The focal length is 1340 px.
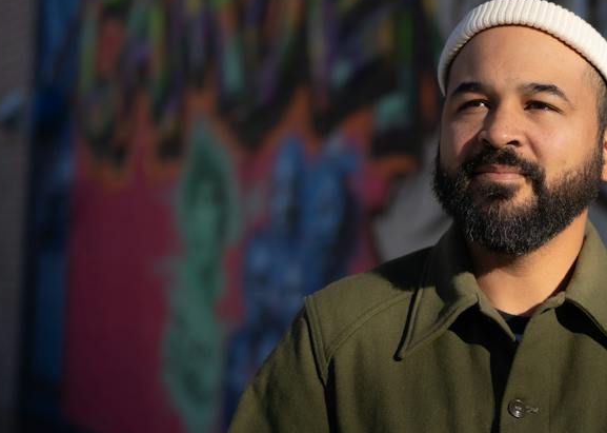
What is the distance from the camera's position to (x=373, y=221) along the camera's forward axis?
601 cm

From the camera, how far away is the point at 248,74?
7.53m

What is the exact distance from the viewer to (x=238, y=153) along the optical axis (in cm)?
761

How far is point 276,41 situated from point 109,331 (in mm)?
2838

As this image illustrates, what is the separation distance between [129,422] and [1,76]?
4112 millimetres

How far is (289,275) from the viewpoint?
6.86 m

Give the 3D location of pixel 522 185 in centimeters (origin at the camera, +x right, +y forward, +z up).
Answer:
(27, 165, 4)

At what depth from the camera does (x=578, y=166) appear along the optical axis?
1.68 metres

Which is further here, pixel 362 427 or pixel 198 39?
pixel 198 39

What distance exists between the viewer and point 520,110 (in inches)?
65.8

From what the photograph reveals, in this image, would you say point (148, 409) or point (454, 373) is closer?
point (454, 373)

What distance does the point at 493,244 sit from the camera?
1.67 metres

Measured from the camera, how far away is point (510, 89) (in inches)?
65.6

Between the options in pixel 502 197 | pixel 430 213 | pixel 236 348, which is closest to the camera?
pixel 502 197

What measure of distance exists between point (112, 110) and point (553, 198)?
7943mm

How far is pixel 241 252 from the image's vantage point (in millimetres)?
7442

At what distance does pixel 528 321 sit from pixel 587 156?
0.22 m

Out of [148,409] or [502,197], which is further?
[148,409]

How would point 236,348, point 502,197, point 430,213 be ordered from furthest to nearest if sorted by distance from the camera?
1. point 236,348
2. point 430,213
3. point 502,197

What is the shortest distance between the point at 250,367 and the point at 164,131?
2089 millimetres

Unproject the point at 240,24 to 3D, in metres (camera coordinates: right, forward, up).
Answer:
(-0.36, 7.68, 1.09)

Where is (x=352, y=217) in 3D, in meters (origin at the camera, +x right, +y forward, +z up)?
(0.23, 6.22, -0.01)

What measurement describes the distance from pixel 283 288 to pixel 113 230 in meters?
2.67
